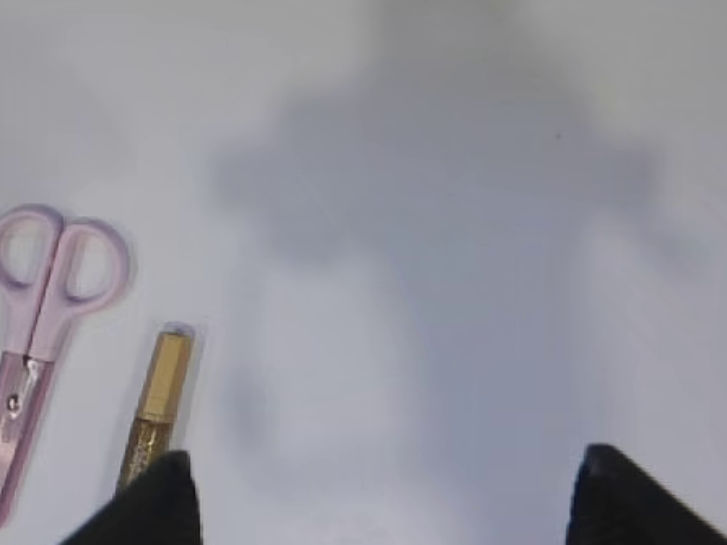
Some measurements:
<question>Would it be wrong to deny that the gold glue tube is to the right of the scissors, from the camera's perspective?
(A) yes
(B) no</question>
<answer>(A)</answer>
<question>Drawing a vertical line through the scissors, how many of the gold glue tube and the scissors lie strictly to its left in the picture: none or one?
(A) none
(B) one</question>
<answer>(A)</answer>
